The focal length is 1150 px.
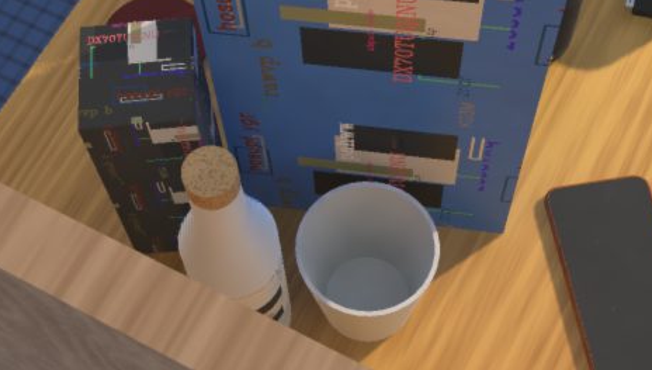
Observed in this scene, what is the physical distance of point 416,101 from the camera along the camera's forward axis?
0.677 metres

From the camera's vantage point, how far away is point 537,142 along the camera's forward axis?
864 mm

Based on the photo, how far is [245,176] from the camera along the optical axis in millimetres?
806

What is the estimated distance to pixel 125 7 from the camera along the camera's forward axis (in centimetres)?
92.2

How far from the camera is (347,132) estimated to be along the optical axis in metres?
0.725

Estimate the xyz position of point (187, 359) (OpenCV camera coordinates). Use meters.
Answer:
(-0.034, 0.042, 0.282)

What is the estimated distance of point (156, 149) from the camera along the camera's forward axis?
68.9 centimetres

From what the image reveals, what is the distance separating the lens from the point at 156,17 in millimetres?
917

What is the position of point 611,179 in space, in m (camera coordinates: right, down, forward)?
(0.205, -0.004, 0.841)

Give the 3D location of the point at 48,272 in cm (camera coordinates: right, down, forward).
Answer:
(-7.1, 2.2, 29.3)

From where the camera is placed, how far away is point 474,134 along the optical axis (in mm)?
704

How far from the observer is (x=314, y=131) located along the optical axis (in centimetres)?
72.9
